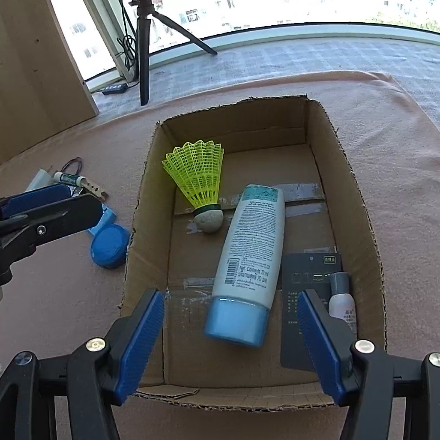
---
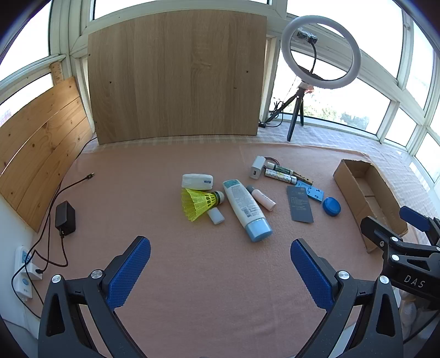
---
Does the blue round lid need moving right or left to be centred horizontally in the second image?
Left.
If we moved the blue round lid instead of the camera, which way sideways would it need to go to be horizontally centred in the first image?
Right.
